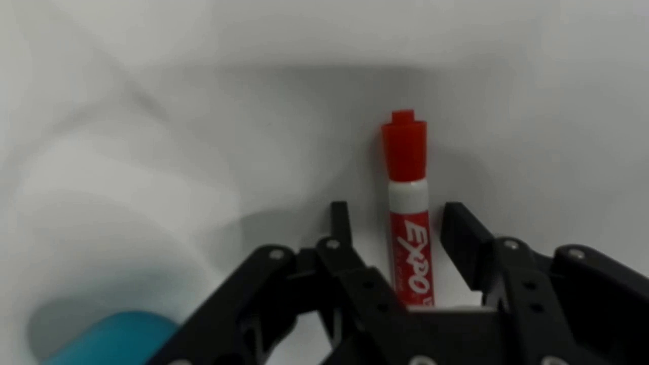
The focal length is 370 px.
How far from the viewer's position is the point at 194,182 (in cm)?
16.6

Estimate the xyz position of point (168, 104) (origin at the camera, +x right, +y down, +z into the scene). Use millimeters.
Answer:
(-68, -34, 159)

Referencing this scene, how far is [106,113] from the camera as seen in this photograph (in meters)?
0.160

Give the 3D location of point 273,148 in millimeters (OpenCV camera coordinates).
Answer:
(-24, -15, 162)

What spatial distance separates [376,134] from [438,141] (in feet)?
0.089

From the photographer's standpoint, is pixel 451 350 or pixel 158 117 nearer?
pixel 451 350

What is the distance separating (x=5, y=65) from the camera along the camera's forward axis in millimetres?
156

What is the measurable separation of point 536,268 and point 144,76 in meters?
0.161

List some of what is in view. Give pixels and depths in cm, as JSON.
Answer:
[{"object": "red marker", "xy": [408, 151], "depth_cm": 14.5}]

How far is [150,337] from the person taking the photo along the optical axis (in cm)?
16.8

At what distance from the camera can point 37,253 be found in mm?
175

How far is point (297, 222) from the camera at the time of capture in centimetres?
17.0

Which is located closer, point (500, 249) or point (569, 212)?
point (500, 249)

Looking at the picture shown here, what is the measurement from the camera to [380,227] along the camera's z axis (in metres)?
0.169

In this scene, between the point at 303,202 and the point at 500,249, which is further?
the point at 303,202

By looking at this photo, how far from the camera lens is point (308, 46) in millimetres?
153

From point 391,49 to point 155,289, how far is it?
0.154m

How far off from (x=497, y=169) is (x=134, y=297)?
17.9cm
